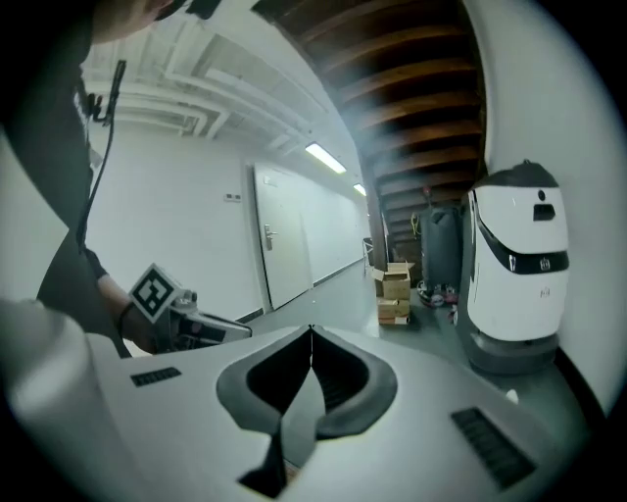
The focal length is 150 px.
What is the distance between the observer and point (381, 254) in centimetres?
173.9

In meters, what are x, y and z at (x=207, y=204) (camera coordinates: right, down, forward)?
(-1.112, -0.481, 1.322)

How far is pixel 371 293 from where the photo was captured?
1976 millimetres

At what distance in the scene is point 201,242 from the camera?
1.27 m

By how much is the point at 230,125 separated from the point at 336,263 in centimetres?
316.5

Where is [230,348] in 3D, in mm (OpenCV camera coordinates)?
(-45, 53, 65)

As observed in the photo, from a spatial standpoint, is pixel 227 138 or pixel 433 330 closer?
pixel 433 330

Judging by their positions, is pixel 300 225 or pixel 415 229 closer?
pixel 415 229

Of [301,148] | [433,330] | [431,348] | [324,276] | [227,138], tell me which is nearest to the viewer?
[431,348]

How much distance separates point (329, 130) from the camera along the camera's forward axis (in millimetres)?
1864

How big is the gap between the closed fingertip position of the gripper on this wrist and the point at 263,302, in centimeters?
189.1

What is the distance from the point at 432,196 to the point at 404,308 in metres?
1.29

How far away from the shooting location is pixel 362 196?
4.78 metres

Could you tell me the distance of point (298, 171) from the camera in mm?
2485

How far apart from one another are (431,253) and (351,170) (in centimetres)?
279.7

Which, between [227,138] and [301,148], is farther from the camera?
[301,148]

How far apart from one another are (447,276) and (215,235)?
244.1 centimetres

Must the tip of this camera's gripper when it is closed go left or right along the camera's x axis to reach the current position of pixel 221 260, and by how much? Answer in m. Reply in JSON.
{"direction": "left", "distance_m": 0.967}

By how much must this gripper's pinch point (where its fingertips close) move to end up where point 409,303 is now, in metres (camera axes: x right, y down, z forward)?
(0.815, 0.396, 0.979)

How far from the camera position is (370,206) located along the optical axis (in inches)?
68.67

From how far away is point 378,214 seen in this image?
5.576ft

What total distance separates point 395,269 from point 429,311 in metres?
0.75

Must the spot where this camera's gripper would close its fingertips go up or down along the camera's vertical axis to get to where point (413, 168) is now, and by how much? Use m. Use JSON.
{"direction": "up", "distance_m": 0.894}

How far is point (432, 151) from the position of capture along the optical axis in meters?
1.07

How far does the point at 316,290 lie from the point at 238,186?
77.31 inches

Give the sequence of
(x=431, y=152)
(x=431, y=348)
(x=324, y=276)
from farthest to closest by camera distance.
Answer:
1. (x=324, y=276)
2. (x=431, y=152)
3. (x=431, y=348)

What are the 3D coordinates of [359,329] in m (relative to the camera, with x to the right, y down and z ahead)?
(0.412, 0.719, 1.212)
